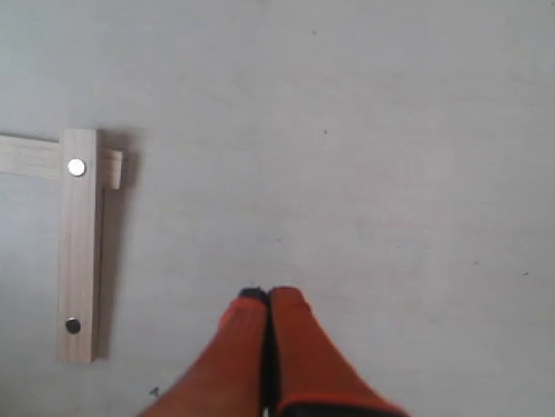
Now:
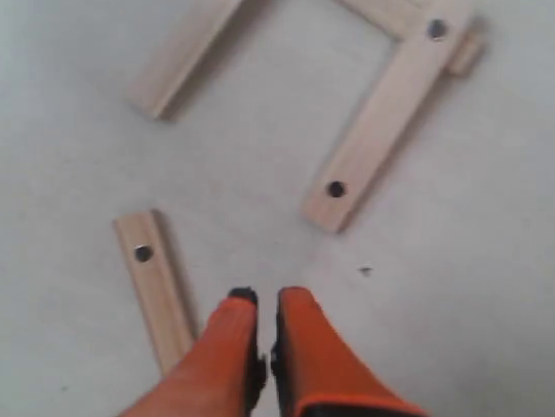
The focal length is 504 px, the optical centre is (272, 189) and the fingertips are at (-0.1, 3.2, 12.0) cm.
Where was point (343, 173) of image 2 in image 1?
[70, 310]
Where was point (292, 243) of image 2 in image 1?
[71, 387]
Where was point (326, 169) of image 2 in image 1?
[57, 315]
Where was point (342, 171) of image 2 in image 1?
[68, 308]
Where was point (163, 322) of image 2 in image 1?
out of view
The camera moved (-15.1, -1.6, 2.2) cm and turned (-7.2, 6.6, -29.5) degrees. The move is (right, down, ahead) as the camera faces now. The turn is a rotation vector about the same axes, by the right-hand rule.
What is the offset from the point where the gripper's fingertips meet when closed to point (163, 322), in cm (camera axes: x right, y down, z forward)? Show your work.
Same point in image 1: out of view, so can't triangulate
Depth by eye ≈ 21.7 cm
Right of the camera = (x - centre x) * depth / focal length = (163 - 272) * 21.7 / 504 = -4.7 cm
Down from the camera = (y - centre y) * depth / focal length = (322 - 189) * 21.7 / 504 = 5.7 cm
From the fingertips = (right, down, depth) - fingertips = (-4.7, 5.7, 21.7) - (-0.1, 3.2, 12.0) = (-4.6, 2.5, 9.7) cm
Between the fingers? no
